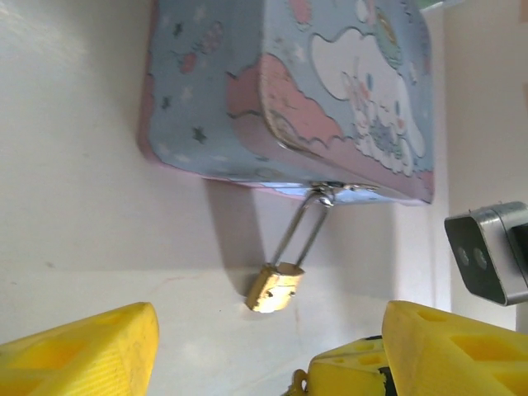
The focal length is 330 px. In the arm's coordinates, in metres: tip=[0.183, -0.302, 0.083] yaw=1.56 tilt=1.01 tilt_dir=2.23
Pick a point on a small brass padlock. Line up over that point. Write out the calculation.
Small brass padlock: pixel (275, 287)
Where the gripper would land: (141, 291)
Gap right in the image ≈ 0.067 m
Gap up in the image ≈ -0.005 m
Image right, in the arm's axes = (cos(yaw), sin(yaw)) = (cos(1.56), sin(1.56)) = (0.011, 1.000)
Image up, in the arm's axes = (-sin(yaw), cos(yaw)) = (-1.000, 0.011)
Move = gap right × image right + gap up × image up = 0.067 × (0.011, 1.000) + (-0.005) × (-1.000, 0.011) = (0.006, 0.067) m
Target = tip + move = (0.183, -0.302) + (0.006, 0.067) = (0.189, -0.235) m
Distance to move = √(0.006² + 0.067²) = 0.067 m
Already lined up (within 0.02 m)? 0.067 ≥ 0.02, so no
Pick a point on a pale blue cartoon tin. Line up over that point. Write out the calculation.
Pale blue cartoon tin: pixel (289, 99)
Where the gripper would land: (141, 291)
Gap right in the image ≈ 0.004 m
Gap up in the image ≈ 0.065 m
Image right, in the arm's axes = (cos(yaw), sin(yaw)) = (cos(1.56), sin(1.56)) = (0.011, 1.000)
Image up, in the arm's axes = (-sin(yaw), cos(yaw)) = (-1.000, 0.011)
Move = gap right × image right + gap up × image up = 0.004 × (0.011, 1.000) + 0.065 × (-1.000, 0.011) = (-0.065, 0.005) m
Target = tip + move = (0.183, -0.302) + (-0.065, 0.005) = (0.118, -0.297) m
Distance to move = √((-0.065)² + 0.005²) = 0.065 m
Already lined up (within 0.02 m)? 0.065 ≥ 0.02, so no
